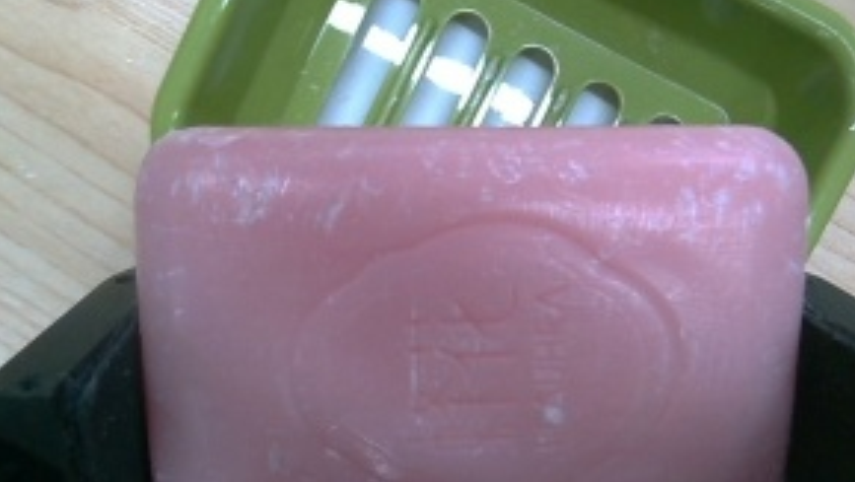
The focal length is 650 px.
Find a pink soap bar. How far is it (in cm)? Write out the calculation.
Location: (471, 314)
Endpoints: (147, 352), (795, 347)
Size in the image = √((795 - 147)² + (352 - 347)²) = 648 px
Actual size ≈ 7.1 cm
Depth = focal length · actual size / size in the image = 650 · 7.1 / 648 = 7.1 cm
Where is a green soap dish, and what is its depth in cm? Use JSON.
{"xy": [545, 22], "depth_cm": 15.0}
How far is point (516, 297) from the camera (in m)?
0.065
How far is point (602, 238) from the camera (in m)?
0.065
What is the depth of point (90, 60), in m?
0.151
